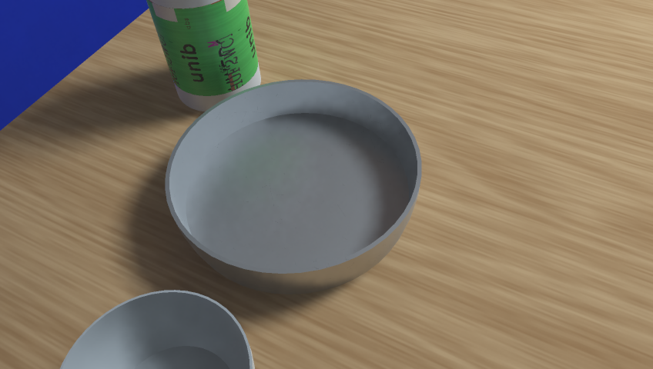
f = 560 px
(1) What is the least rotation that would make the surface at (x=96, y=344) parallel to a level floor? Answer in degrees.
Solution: 83
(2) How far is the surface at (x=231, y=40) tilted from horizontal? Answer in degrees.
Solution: 90
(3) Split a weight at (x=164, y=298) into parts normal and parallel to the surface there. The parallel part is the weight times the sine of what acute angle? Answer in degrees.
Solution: 89
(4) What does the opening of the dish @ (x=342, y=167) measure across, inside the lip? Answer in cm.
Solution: 14.0
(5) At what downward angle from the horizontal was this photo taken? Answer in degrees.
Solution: 50
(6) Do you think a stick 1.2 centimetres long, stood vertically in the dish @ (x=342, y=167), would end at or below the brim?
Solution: yes
